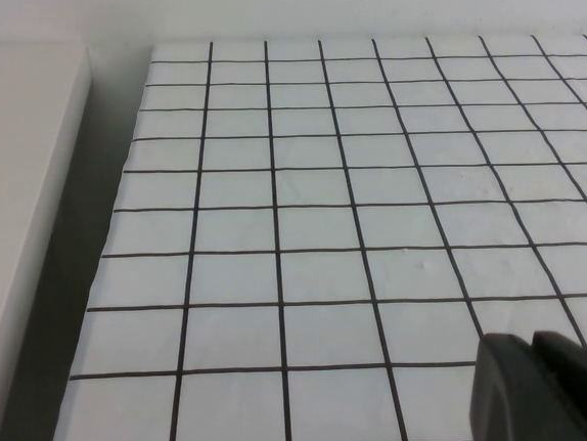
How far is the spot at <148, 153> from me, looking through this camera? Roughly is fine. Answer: 17 inches
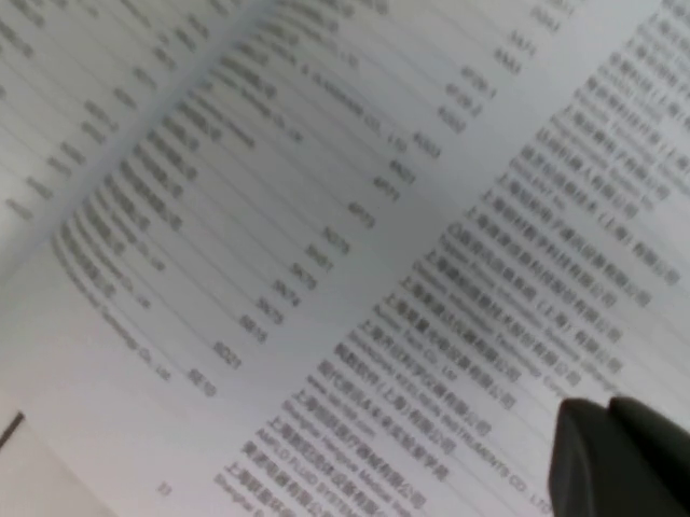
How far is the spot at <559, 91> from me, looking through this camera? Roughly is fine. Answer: 6 inches
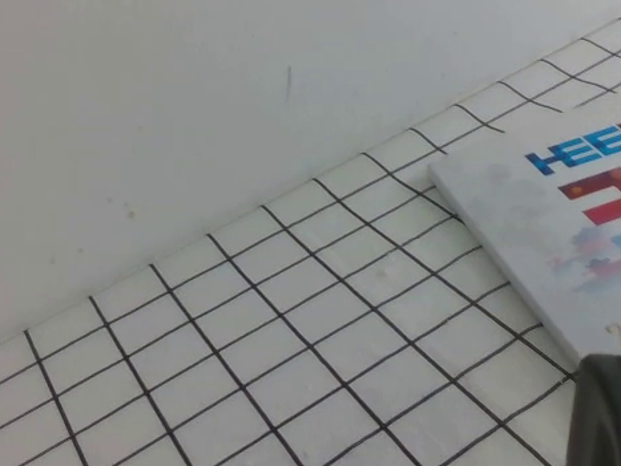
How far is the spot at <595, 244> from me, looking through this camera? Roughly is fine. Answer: 21 inches
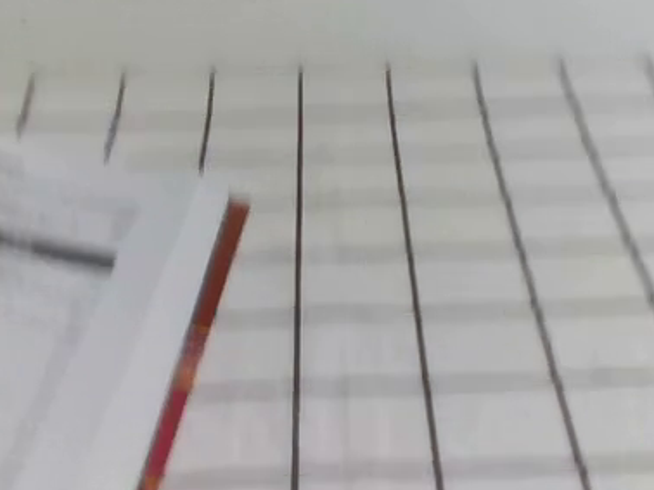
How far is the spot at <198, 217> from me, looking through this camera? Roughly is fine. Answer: 18 inches
